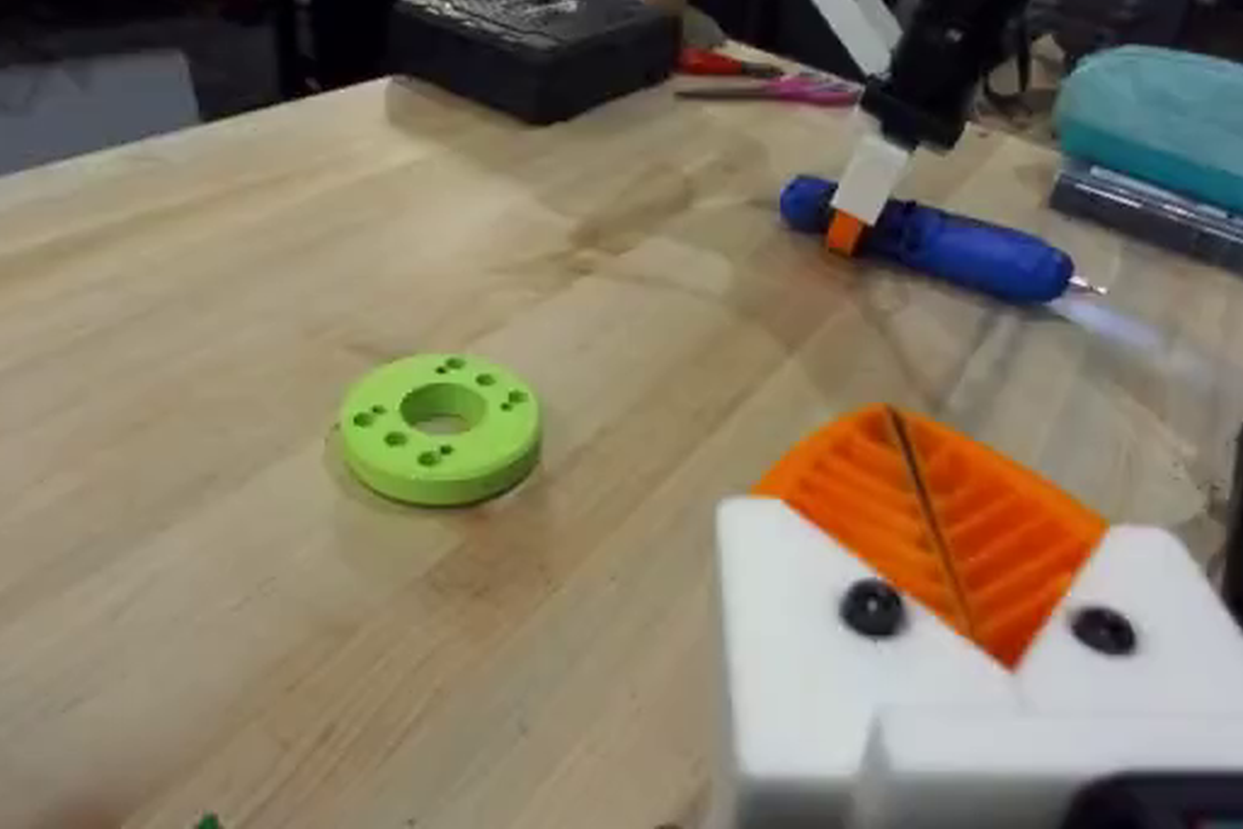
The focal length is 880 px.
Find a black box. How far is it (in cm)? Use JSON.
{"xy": [534, 44], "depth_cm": 69.8}
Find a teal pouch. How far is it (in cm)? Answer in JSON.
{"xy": [1207, 115], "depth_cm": 72.2}
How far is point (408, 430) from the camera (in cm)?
38.2
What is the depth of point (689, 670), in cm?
33.4
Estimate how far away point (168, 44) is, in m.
1.384
